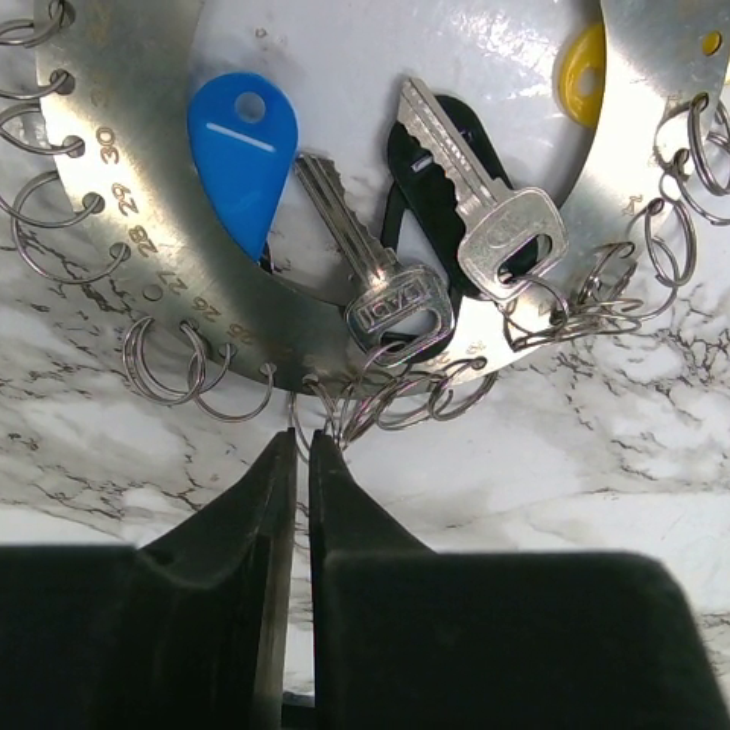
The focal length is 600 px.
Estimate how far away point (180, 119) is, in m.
0.118
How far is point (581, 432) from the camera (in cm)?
18.8
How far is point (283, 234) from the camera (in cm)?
14.0
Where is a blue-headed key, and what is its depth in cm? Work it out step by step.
Location: (242, 125)
Edge pixels: (243, 73), (243, 250)
Span in the image = 250 - 73 = 177 px
Actual span ≈ 3.6 cm
Depth = focal length × actual span / span in the image = 600 × 3.6 / 177 = 12.2 cm
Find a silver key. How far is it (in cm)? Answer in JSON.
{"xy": [502, 219], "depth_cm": 13.4}
